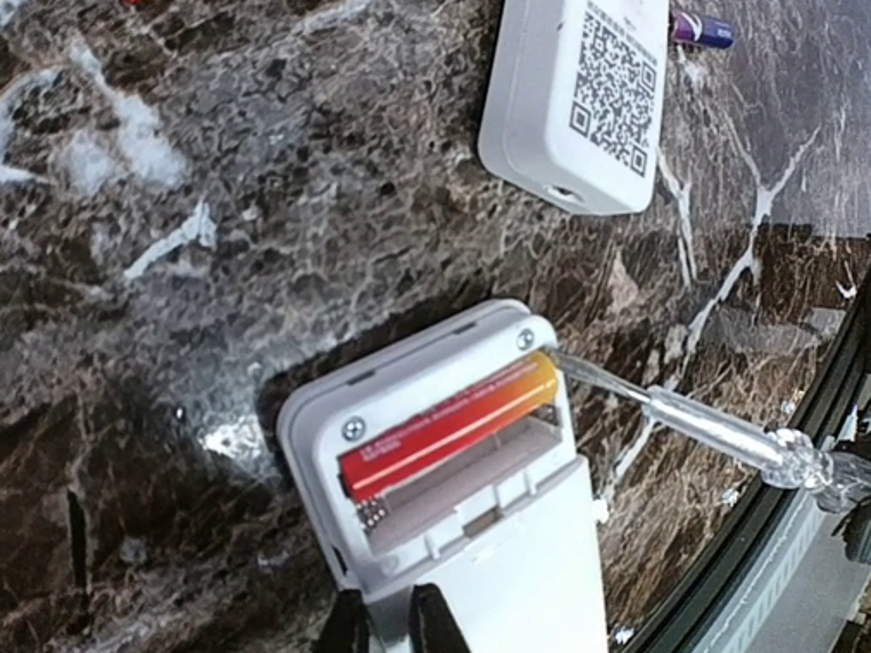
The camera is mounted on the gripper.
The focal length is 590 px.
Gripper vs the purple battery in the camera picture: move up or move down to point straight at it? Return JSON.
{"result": "up"}
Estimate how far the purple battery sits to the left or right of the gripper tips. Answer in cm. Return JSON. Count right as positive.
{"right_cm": 8.7}
